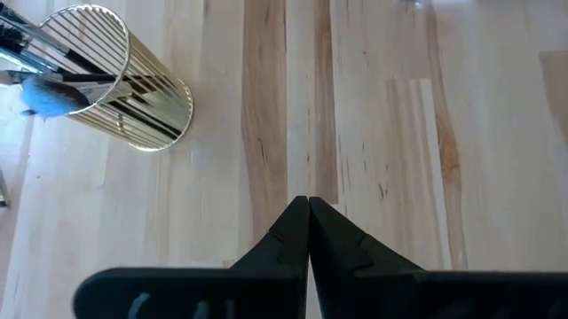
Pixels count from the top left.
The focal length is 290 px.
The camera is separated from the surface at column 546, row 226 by 9.0 inches.
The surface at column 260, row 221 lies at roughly 10.0 inches from the camera.
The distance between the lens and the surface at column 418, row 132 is 10.0 inches.
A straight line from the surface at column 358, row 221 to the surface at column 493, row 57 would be 7.7 inches long.
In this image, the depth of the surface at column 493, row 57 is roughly 10.3 inches.
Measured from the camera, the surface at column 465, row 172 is 9.6 inches away.
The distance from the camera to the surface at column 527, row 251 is 8.9 inches.
